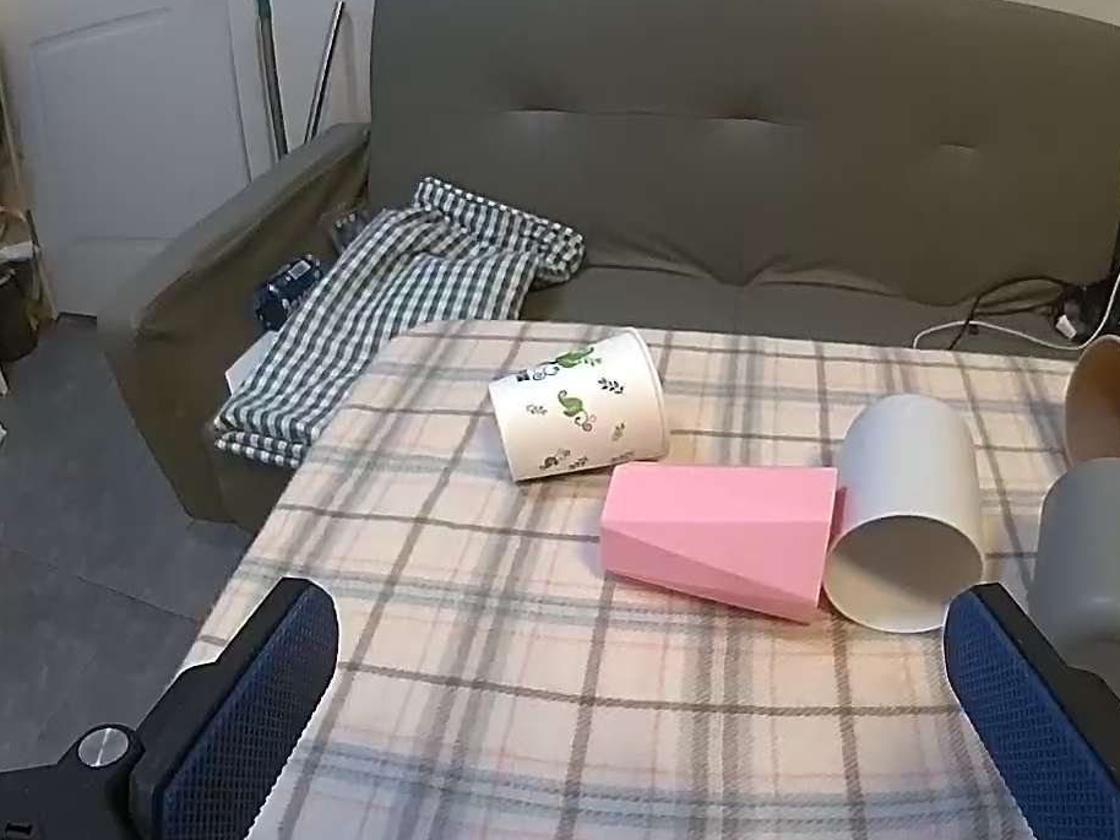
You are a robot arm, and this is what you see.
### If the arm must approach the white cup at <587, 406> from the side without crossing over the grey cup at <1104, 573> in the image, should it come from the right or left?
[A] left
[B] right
A

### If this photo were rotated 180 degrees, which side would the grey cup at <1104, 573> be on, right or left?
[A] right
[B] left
B

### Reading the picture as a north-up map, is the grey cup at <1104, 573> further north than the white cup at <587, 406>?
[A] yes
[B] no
B

